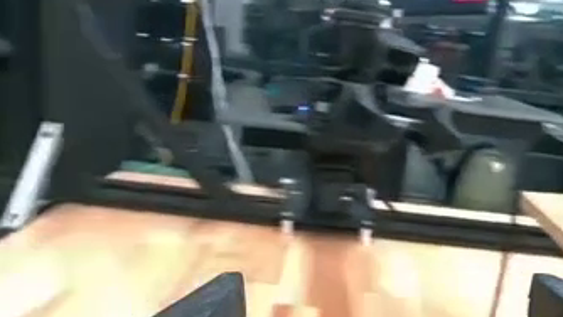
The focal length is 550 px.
Which one is deeper in the image, pixel (305, 17) or pixel (221, 265)?
Answer: pixel (305, 17)
How far is it from pixel (221, 265) over to pixel (454, 228) (centimetres)?
Answer: 35.5
Please determine how far apart pixel (66, 152) and pixel (186, 27) are. Answer in centimetres.
Answer: 297.0
how far away is pixel (337, 268) from pixel (305, 17)
Answer in centimetres.
Answer: 317.2
pixel (337, 268) further from lens than pixel (66, 152)
Return a boolean.
Answer: false
the camera and pixel (454, 228) less than 200 cm apart? Return a boolean.
Answer: true
